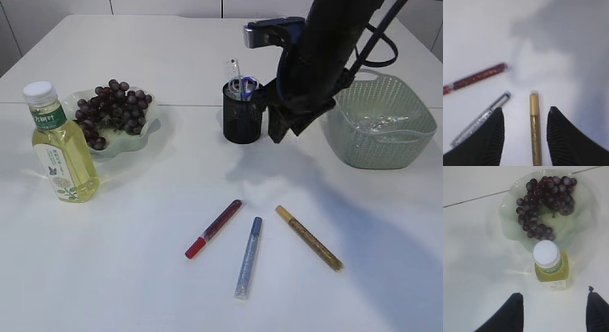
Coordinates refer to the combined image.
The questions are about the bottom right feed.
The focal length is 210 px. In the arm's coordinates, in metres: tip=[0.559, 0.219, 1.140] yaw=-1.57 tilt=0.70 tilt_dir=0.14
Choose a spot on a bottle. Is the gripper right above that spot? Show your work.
Bottle: pixel (550, 267)
Where the gripper would land: (572, 320)
Offset right in the image ≈ -0.026 m
Offset up in the image ≈ 0.073 m
Image right, in the arm's axes = (cos(yaw), sin(yaw)) = (cos(-1.57), sin(-1.57)) = (0.001, -1.000)
Image up, in the arm's axes = (-sin(yaw), cos(yaw)) = (1.000, 0.001)
Move = offset right * image right + offset up * image up = -0.026 * (0.001, -1.000) + 0.073 * (1.000, 0.001) = (0.073, 0.026) m
Goal = tip + move = (0.559, 0.219) + (0.073, 0.026) = (0.632, 0.245) m
Distance to move = sqrt(0.073^2 + 0.026^2) = 0.077 m
Lined up (within 0.02 m)? 0.077 >= 0.02, so no
